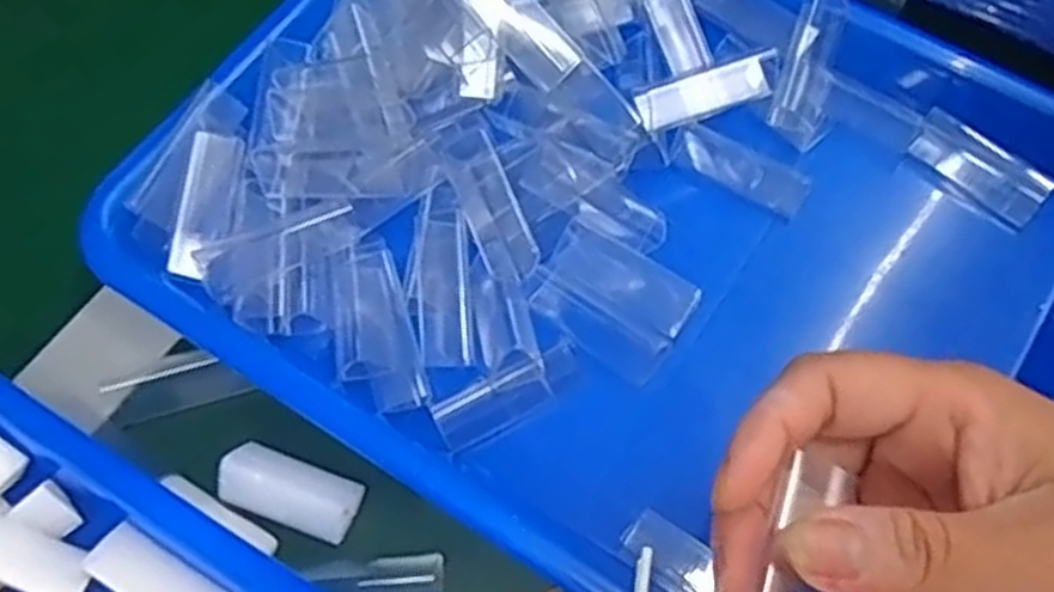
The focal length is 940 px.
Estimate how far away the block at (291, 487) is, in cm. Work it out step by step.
Endpoints: (219, 464), (355, 518)
Actual size ~ 4.9 cm
Size in pixels = sqrt((355 - 219)**2 + (518 - 464)**2) = 146 px
Distance = focal length * actual size / size in pixels = 940 * 4.9 / 146 = 31.5 cm
